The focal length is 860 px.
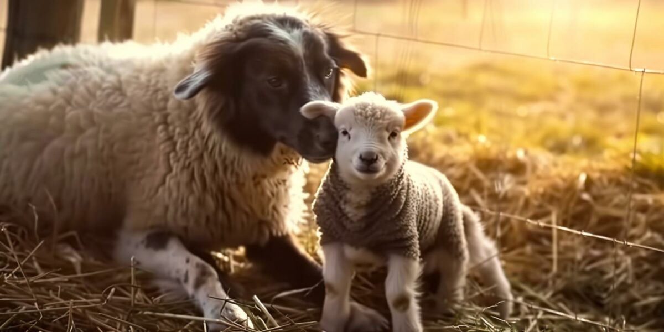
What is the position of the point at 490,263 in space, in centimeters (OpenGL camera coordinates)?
(73, -45, -396)

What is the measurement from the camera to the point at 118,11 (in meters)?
5.36

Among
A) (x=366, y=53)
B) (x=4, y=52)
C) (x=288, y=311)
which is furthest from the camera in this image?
(x=4, y=52)

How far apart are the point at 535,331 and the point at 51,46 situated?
3.23 m

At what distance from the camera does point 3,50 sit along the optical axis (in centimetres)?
527

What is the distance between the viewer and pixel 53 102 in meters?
4.08

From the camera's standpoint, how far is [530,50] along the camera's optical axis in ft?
29.0

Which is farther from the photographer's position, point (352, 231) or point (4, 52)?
point (4, 52)

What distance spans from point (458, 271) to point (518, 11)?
7.38 m

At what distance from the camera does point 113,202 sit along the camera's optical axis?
13.3 ft

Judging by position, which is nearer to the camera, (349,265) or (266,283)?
(349,265)

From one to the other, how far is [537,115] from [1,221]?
4.37 metres

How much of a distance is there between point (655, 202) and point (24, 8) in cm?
375

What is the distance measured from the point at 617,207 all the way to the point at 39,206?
305 centimetres

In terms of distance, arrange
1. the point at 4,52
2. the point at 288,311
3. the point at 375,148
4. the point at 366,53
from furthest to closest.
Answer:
1. the point at 4,52
2. the point at 366,53
3. the point at 288,311
4. the point at 375,148

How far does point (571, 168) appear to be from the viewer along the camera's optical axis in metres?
5.25

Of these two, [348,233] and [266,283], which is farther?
[266,283]

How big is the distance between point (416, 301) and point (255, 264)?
1042 mm

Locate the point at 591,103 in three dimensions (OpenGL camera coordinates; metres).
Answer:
(2.23, 0.54, -7.39)

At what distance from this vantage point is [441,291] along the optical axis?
369 cm

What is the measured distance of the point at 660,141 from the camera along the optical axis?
582 cm

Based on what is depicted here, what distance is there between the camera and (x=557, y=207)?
488 cm

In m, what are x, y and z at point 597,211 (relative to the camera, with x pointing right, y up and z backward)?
(1.47, -0.25, -4.77)
